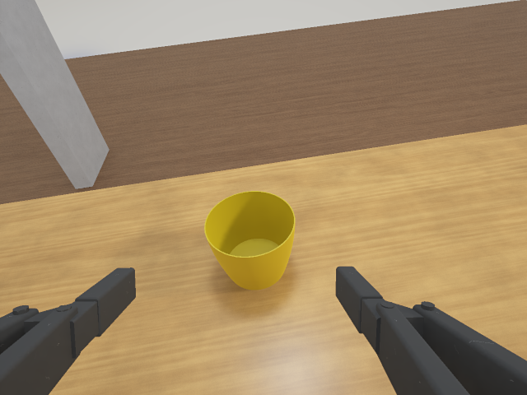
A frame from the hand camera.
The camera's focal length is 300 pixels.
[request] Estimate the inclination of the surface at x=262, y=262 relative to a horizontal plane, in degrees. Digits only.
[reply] 86
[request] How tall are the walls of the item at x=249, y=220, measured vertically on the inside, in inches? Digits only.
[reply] 2.7
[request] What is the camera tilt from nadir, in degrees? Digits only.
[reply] 48
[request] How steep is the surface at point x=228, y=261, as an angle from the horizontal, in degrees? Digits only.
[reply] 85
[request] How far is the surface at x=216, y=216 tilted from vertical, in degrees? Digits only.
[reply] 4
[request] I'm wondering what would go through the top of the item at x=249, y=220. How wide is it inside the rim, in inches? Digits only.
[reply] 3.6
